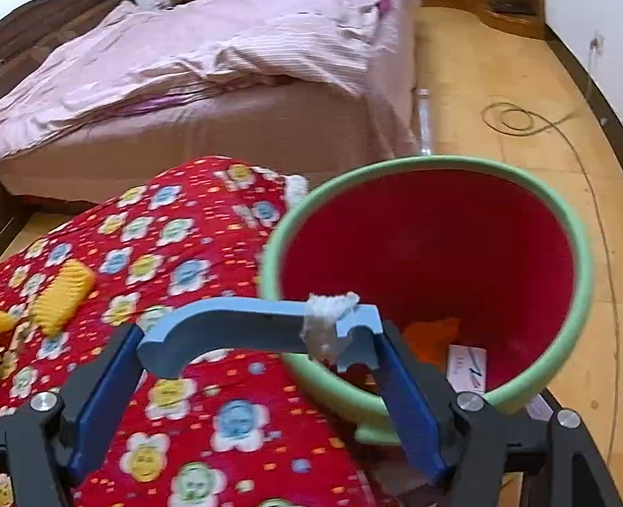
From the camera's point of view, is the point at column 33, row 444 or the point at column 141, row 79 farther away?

the point at column 141, row 79

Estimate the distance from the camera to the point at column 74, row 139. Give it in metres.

That's 1.042 m.

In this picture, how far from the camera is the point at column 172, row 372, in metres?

Somewhere near 0.110 m.

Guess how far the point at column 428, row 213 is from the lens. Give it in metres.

The depth is 0.357 m.

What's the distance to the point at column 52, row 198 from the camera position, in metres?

About 1.404 m from the camera.

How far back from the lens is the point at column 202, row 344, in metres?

That's 0.114 m.

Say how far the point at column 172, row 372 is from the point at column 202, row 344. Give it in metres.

Just about 0.014 m.

